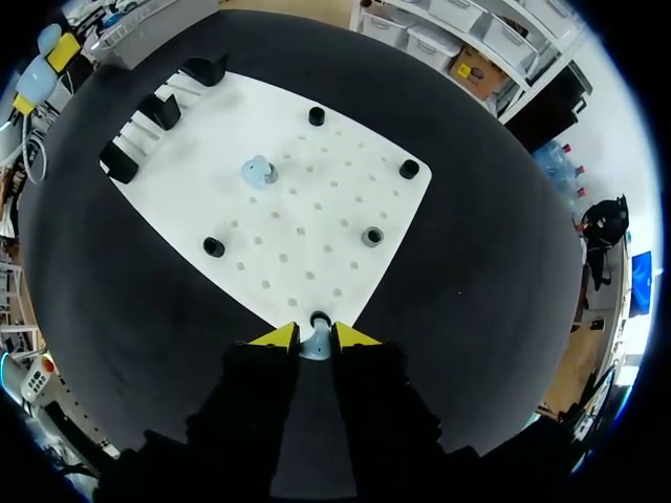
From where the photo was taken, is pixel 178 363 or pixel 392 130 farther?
pixel 392 130

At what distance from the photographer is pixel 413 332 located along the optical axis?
14.0 centimetres

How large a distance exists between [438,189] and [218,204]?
168mm

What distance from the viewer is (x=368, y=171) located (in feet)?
0.493

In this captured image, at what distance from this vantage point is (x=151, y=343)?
0.125m

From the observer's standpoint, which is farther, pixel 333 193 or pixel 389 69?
pixel 389 69

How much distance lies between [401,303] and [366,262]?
3.9 cm

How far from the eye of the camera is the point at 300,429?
0.124 m

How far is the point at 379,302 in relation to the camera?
142 mm

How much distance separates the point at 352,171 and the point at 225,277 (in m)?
0.112

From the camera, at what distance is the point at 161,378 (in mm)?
121

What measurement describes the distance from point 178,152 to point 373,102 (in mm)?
176

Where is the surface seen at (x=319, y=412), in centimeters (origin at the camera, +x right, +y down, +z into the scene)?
(-0.2, 12.2, 12.7)

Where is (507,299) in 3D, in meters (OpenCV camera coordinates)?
(0.174, 0.051, 0.149)

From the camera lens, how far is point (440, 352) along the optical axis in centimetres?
13.9

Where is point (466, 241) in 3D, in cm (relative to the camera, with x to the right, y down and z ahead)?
(11.7, -0.3, 15.4)

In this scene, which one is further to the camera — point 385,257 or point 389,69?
point 389,69

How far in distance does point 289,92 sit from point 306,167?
0.081 m

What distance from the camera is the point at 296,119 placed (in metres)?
0.154

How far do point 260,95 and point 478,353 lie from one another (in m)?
0.295

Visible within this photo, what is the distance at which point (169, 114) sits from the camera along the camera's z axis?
125 mm
